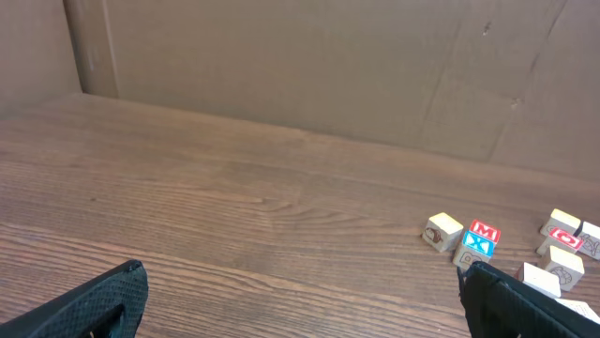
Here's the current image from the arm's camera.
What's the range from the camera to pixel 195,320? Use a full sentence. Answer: Relative to the camera, pixel 195,320 sits at a depth of 9.8in.
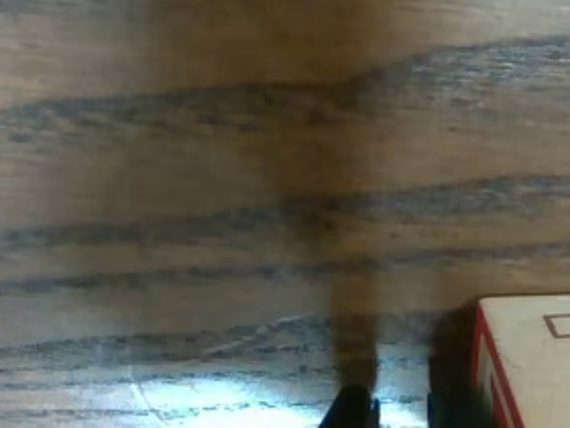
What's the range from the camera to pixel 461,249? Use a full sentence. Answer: Relative to the camera, pixel 461,249 sits at a depth of 3.3in.
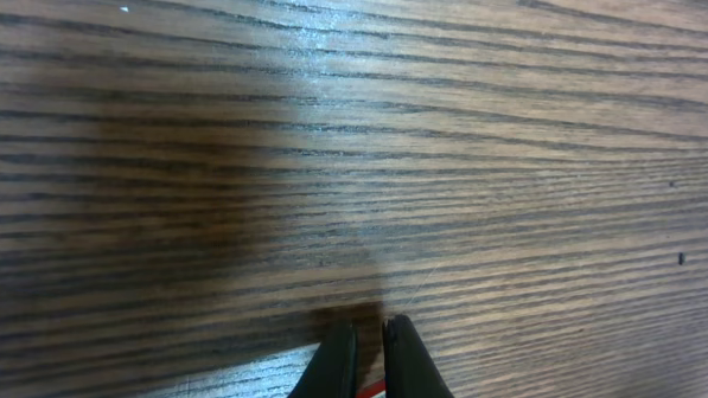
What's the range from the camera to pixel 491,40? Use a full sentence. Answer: Relative to the camera, pixel 491,40 sits at a depth of 3.8in.
